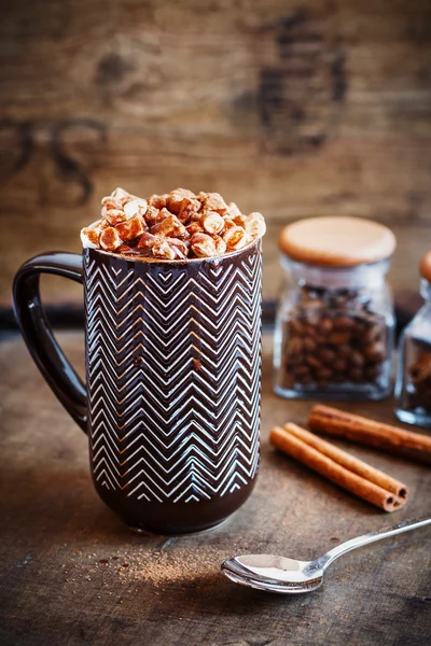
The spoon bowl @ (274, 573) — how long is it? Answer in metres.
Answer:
0.046
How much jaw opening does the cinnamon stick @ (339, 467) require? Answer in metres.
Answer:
0.017
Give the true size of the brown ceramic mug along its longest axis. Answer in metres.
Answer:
0.131
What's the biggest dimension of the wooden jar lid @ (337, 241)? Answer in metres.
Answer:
0.066
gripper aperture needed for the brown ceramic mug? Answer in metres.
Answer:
0.093
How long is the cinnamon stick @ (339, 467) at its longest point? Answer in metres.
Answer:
0.078
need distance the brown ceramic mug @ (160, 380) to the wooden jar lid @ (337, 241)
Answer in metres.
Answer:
0.199
